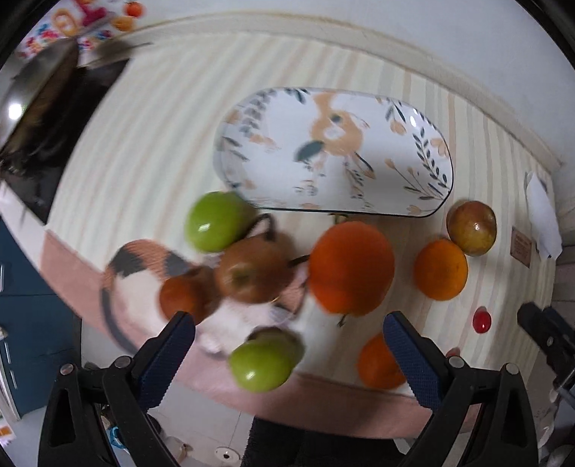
Report the depth value at the point at (339,324). Measure in centimetres.
Answer: 22.4 centimeters.
How far apart are the point at (287,92) and the point at (181,221) in real space, point to point (centimetres)?
Answer: 19.9 centimeters.
Now determine: the point at (342,398) or the point at (461,377), which is farther from the camera?
Answer: The point at (342,398).
How much farther than the point at (287,92) is the point at (335,54) from the camera (centimetres)?
Answer: 4.2 centimeters.
How far is it from the point at (461,377) over to the point at (342,398) (centimetres)?
Answer: 20.7 centimeters.
How far is the point at (181,221) from me, looking through this camera (centimetres)?
Answer: 24.9 centimeters.
Please report the distance between the lens and the point at (101,244). Measure in centimetres.
Answer: 24.9 centimeters.
